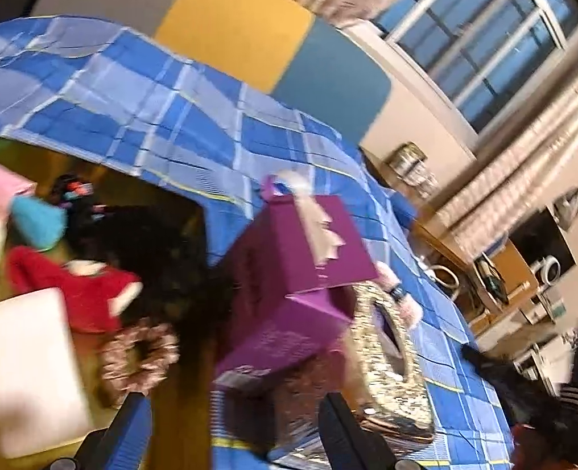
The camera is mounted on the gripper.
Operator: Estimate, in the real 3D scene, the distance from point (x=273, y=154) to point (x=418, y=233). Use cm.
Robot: approx 65.0 cm
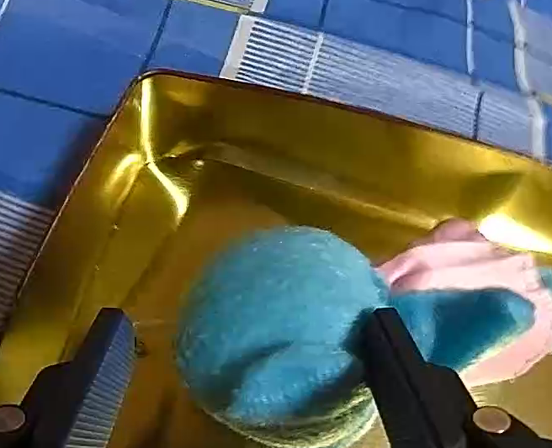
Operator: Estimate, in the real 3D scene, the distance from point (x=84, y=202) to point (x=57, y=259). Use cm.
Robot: approx 2.2 cm
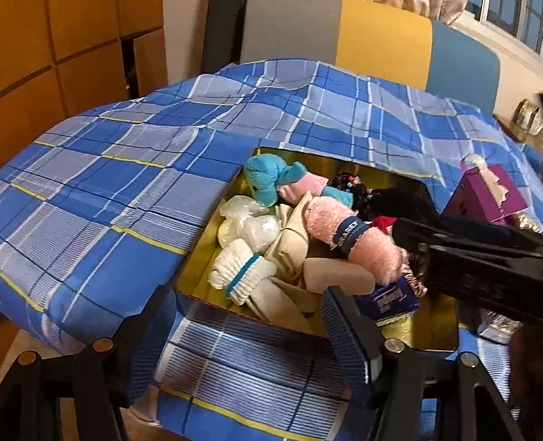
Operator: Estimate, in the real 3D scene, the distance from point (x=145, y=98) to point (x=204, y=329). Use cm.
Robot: approx 73.3 cm
